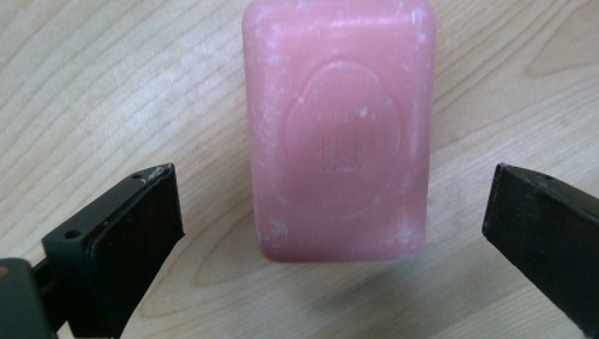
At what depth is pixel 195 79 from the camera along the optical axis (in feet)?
0.358

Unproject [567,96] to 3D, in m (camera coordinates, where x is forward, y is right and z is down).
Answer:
(0.110, 0.096, -0.026)

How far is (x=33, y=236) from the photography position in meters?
0.123

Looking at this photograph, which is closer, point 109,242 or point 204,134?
point 109,242

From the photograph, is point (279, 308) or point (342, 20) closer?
point (342, 20)

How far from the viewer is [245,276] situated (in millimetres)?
126

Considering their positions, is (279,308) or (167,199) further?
(279,308)

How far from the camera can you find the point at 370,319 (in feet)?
0.429

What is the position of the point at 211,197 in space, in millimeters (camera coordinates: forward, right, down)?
(119, -34, 11)

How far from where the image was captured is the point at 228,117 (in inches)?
4.42

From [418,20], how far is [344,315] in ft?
0.374

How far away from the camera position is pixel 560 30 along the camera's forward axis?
0.344ft

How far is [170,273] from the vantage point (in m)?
0.126

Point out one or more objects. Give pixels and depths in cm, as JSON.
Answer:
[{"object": "pink soap bar", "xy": [339, 130], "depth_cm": 8.3}]

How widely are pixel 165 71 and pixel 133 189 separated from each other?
0.054m

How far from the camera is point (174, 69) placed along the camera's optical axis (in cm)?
10.8

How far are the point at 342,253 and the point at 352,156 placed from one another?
0.096 feet

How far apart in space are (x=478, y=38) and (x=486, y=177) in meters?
0.050
